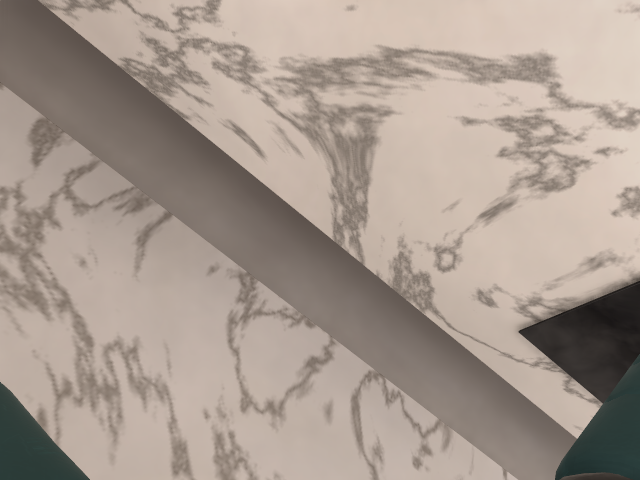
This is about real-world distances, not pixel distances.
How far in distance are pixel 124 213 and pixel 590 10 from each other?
1.980ft

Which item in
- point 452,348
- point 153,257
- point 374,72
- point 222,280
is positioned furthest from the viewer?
point 452,348

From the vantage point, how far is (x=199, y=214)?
0.94 m

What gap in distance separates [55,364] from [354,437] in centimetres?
42.4

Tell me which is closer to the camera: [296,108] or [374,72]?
[374,72]

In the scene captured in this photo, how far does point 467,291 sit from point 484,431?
0.63 m

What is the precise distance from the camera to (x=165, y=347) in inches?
24.30

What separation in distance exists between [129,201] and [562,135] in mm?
571

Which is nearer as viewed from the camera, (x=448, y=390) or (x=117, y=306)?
(x=117, y=306)

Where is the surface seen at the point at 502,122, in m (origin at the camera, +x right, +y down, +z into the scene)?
(0.178, -0.115, 0.456)

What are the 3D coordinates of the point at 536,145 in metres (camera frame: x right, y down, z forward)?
(0.212, -0.093, 0.459)

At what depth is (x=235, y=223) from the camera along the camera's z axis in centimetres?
97.6

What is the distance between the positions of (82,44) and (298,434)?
892 millimetres

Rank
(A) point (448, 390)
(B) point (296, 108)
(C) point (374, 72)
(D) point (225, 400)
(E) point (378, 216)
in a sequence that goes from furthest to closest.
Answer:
(A) point (448, 390) → (D) point (225, 400) → (E) point (378, 216) → (B) point (296, 108) → (C) point (374, 72)

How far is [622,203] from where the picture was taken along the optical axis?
465mm

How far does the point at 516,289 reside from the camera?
22.83 inches

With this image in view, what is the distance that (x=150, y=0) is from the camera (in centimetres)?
50.7

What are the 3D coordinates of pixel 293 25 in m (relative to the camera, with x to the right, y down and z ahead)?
(-0.027, -0.215, 0.469)

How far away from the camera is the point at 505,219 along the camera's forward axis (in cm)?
52.3

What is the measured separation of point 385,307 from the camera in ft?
3.61

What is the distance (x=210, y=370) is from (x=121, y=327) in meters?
0.13

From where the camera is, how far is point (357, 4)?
43.5 cm
